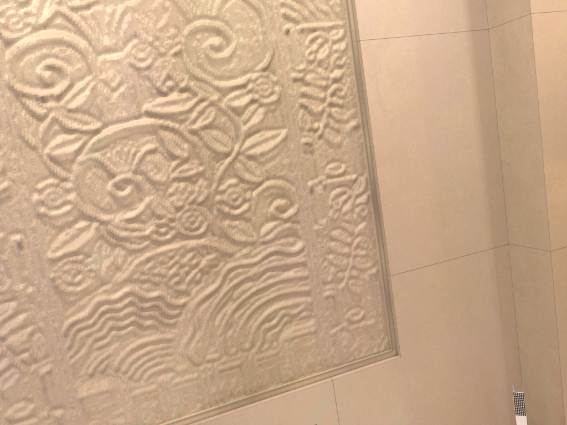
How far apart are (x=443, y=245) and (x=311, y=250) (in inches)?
15.9

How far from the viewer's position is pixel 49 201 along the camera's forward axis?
1.08 m

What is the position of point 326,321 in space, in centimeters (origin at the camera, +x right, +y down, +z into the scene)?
(12, 30, 134)

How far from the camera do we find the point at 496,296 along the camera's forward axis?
1.50 metres

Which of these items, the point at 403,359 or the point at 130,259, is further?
the point at 403,359

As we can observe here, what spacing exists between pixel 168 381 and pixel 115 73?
74cm

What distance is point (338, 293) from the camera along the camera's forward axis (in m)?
1.35

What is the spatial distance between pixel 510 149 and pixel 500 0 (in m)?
0.41

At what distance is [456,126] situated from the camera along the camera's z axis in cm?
141

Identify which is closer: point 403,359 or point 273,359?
point 273,359

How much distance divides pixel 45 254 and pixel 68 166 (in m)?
0.20

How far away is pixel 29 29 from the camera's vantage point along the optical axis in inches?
41.3

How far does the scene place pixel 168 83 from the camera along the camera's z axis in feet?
3.79

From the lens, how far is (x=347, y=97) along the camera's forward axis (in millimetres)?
1312

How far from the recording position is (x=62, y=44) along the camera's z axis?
1.07 meters

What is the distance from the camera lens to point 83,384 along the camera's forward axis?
44.9 inches

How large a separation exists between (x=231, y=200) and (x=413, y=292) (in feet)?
1.93

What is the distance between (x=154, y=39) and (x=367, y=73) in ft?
1.79

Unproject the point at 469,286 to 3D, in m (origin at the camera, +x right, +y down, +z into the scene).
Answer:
(0.55, 0.22, 1.46)

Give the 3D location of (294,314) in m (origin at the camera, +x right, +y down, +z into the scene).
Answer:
(0.03, 0.27, 1.30)

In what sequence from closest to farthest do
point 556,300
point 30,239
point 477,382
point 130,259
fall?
1. point 30,239
2. point 130,259
3. point 556,300
4. point 477,382

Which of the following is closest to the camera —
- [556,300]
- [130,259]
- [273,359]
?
[130,259]

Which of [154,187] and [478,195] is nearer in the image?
[154,187]
